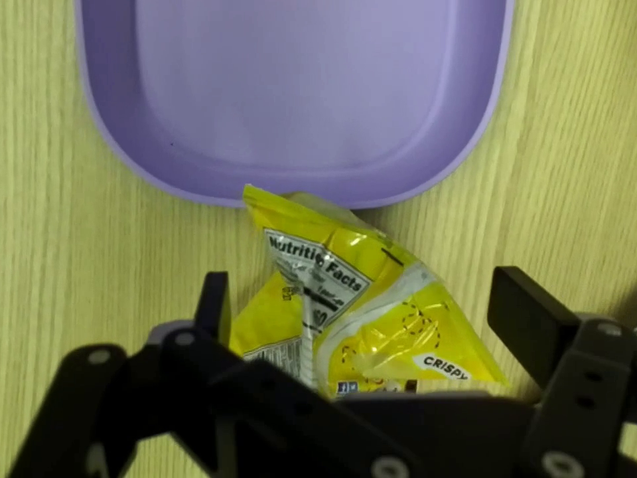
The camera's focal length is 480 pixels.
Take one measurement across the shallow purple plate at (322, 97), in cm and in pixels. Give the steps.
Real size ≈ 17.5 cm
Edges: (90, 104), (494, 104)
Apparent size = 494 − 90 = 404 px
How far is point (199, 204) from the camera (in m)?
0.248
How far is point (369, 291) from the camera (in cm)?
17.7
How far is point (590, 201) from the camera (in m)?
0.250
